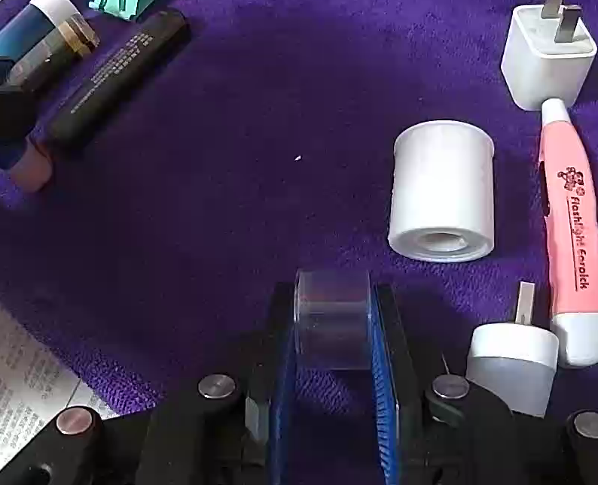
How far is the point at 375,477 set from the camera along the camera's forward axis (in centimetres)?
10.9

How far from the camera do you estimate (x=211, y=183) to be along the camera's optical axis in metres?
0.155

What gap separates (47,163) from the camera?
16.7cm

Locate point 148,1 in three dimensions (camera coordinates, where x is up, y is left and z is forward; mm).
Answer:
(118, 78, 200)

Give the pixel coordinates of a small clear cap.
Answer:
(331, 319)

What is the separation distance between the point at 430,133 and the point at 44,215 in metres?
0.145

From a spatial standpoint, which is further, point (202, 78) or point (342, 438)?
point (202, 78)

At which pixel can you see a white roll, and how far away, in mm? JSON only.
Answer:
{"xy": [443, 191], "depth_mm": 110}

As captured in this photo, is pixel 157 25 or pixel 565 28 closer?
pixel 565 28

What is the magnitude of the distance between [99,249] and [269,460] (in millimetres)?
109

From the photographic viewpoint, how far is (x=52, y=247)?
0.517 ft

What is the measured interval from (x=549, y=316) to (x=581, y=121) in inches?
2.98

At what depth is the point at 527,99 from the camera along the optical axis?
0.141 meters

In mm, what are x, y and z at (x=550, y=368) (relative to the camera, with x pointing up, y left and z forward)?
(-32, -58, 95)

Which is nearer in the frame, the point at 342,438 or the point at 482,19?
the point at 342,438

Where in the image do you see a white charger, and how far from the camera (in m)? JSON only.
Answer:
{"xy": [547, 56], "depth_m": 0.121}

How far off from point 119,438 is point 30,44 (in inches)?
7.16

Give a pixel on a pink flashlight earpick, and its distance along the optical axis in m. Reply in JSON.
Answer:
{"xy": [572, 240], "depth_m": 0.114}

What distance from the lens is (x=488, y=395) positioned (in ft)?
0.253

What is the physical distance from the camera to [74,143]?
169 mm

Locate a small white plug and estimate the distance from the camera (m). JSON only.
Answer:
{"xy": [512, 356], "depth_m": 0.097}

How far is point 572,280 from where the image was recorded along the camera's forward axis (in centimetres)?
11.0
